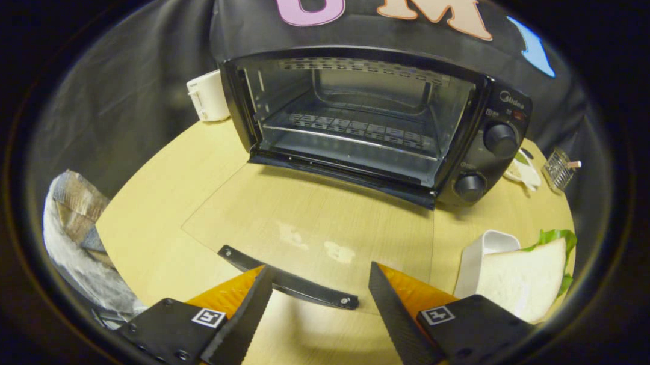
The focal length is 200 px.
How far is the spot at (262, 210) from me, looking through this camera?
9.9 inches.
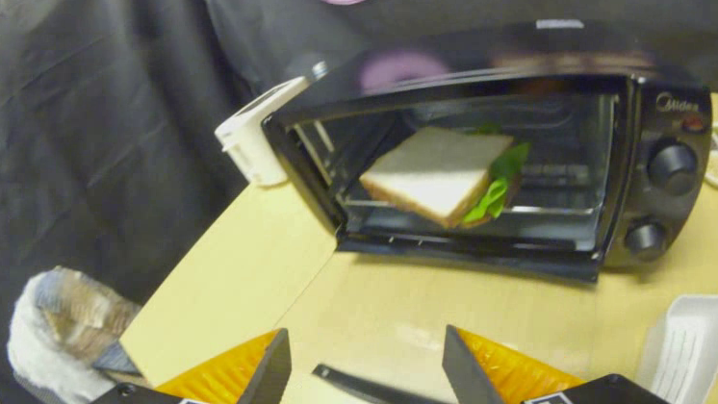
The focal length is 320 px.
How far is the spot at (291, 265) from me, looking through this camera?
15.4 inches.
